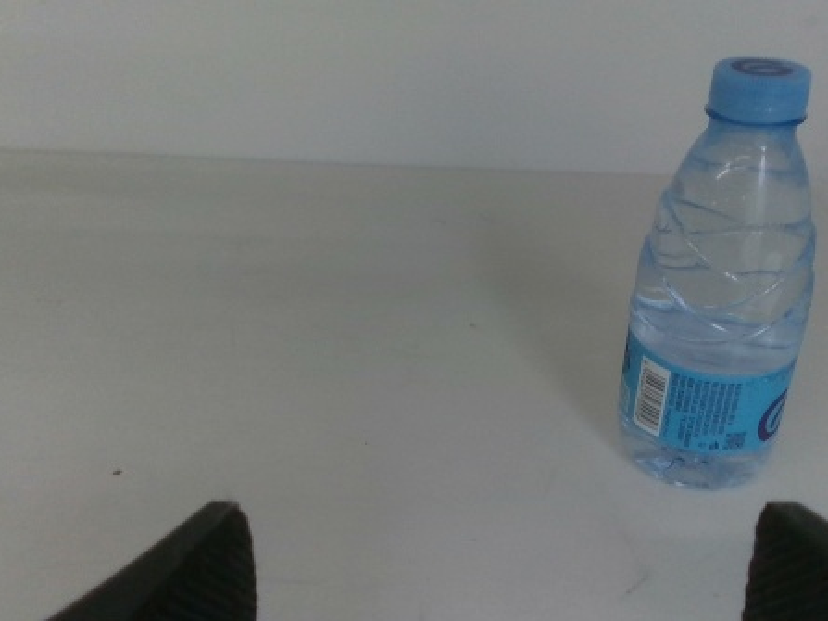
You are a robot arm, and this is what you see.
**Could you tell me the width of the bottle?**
Approximately 6.2 cm

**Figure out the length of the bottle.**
Approximately 16.3 cm

